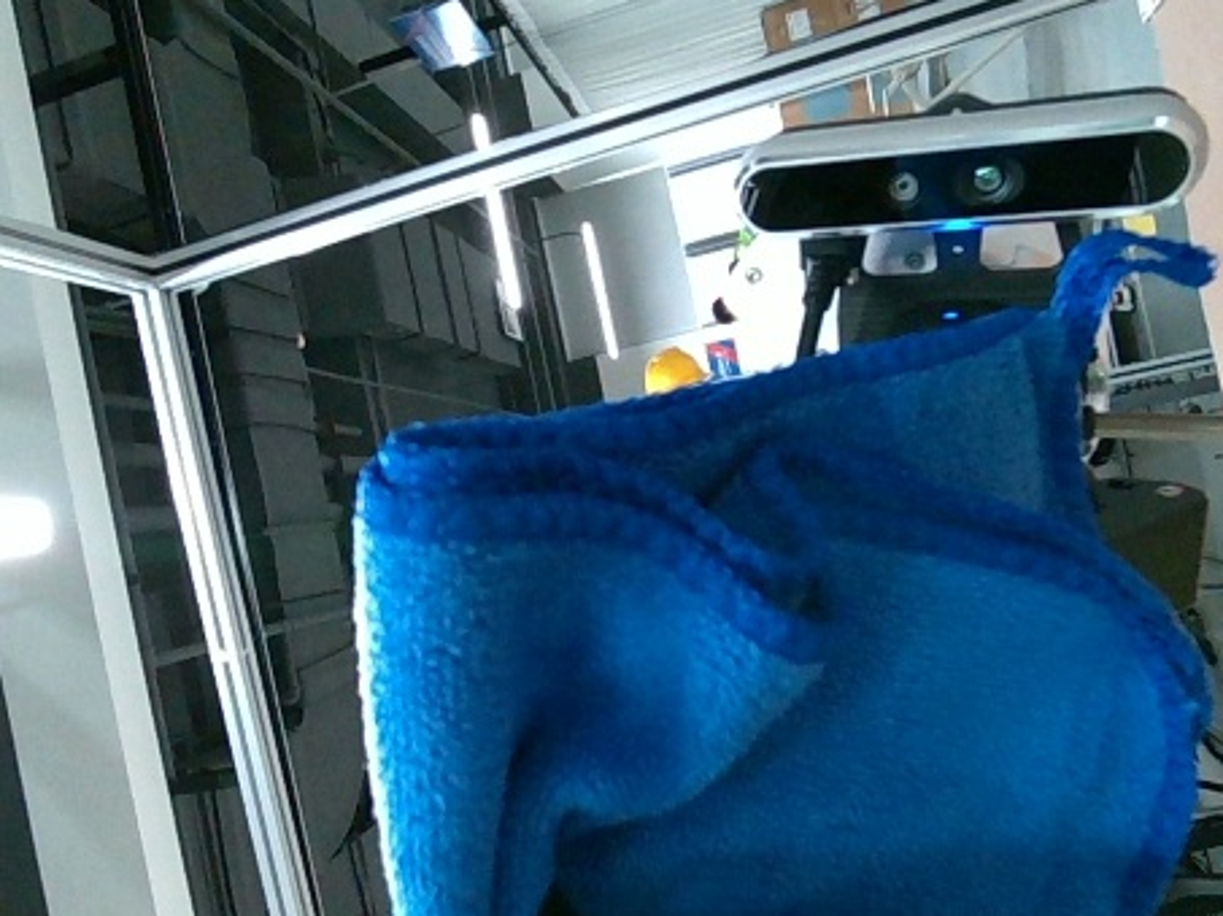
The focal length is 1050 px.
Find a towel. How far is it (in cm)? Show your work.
Position in the image: (784, 668)
Opposite edges: (380, 809), (1181, 629)
Size in pixels = √((1181 − 380)² + (809 − 629)²) = 821 px
Real size ≈ 9.3 cm
Distance = focal length × real size / size in pixels = 1050 × 9.3 / 821 = 11.9 cm
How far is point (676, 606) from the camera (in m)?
0.11
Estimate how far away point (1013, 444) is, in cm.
12.2
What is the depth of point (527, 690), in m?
0.11
